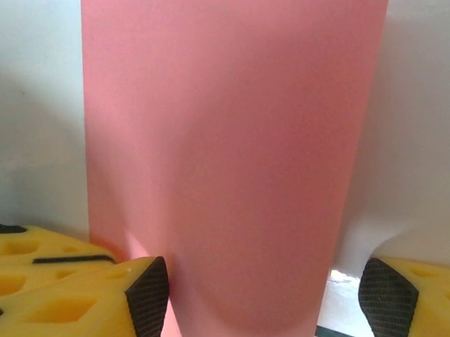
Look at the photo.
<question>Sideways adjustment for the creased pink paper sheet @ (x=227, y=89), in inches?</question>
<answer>left by 0.4 in</answer>
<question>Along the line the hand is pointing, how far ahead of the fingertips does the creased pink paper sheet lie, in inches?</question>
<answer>0.5 in</answer>
